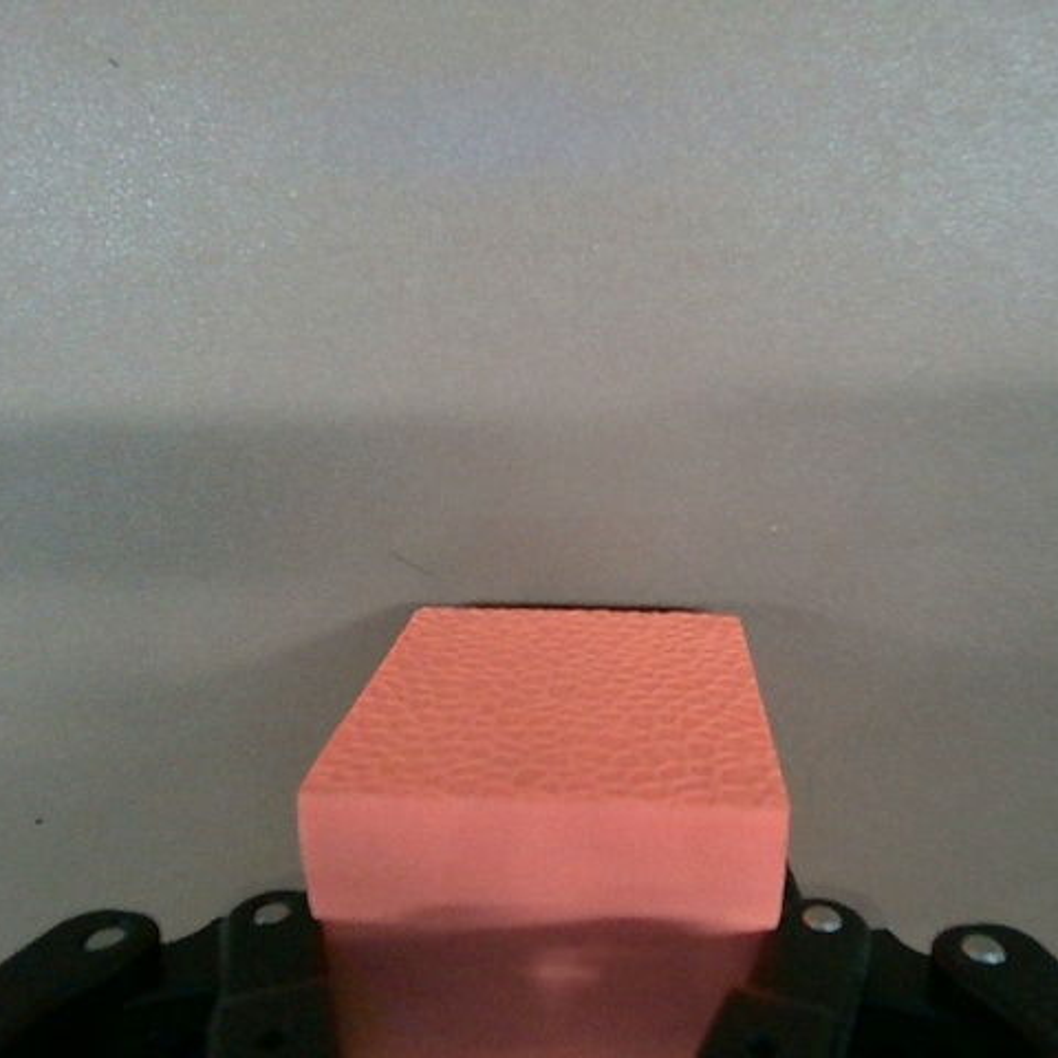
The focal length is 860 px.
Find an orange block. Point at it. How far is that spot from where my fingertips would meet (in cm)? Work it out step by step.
Where the fingertips would meet: pixel (570, 861), depth ≈ 16.4 cm
Orange block: pixel (552, 772), depth ≈ 10.8 cm
Ahead = object depth - fingertip depth = 10.8 - 16.4 = -5.6 cm
Right of the fingertips ≈ 0.1 cm
Down from the fingertips ≈ -3.3 cm
Straight-line distance = √(ahead² + right² + down²) = √((-5.6)² + 0.1² + (-3.3)²) = 6.5 cm
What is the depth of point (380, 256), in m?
0.15
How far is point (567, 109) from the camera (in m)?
0.14
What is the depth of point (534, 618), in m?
0.16
